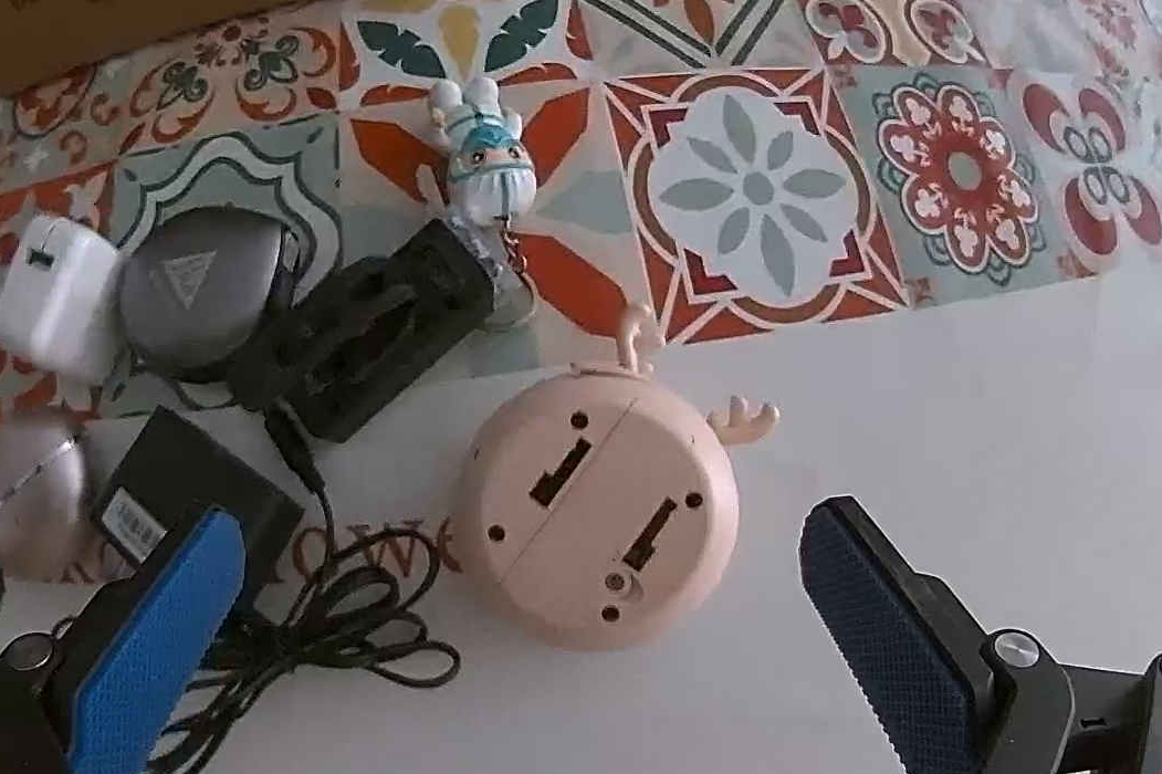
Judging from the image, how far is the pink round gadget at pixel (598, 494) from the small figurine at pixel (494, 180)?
9.1 cm.
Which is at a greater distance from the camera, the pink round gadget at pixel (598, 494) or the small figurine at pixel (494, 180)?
The small figurine.
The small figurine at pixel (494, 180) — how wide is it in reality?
2.2 cm.
